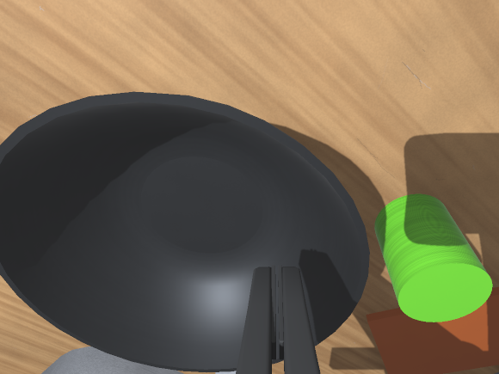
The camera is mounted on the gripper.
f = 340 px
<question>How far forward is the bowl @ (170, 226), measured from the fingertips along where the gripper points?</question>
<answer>Approximately 5.1 cm.</answer>
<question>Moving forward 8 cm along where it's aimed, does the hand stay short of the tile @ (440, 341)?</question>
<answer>No.</answer>
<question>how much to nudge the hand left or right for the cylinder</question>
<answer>6.2 cm right.</answer>
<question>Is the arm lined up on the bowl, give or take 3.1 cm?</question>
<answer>No.</answer>
